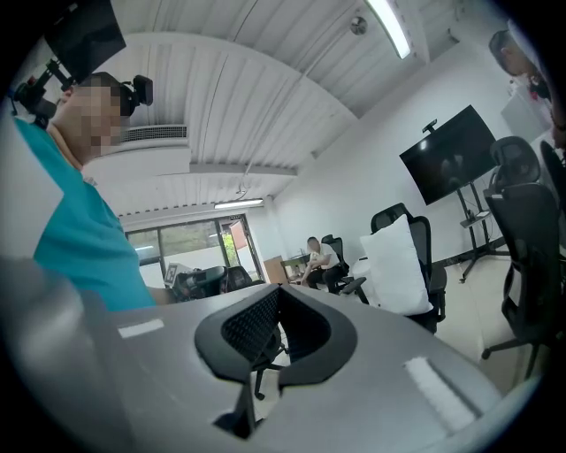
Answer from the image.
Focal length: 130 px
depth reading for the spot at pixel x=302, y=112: 1.7 m
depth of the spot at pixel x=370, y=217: 2.1 m
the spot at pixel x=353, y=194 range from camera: 2.2 m
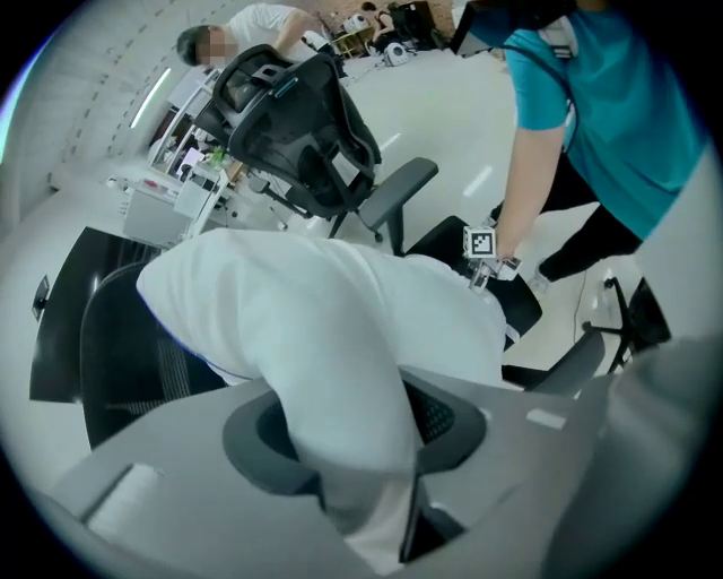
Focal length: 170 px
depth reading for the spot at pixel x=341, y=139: 0.7 m
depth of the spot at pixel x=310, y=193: 0.8 m
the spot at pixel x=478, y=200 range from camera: 1.0 m
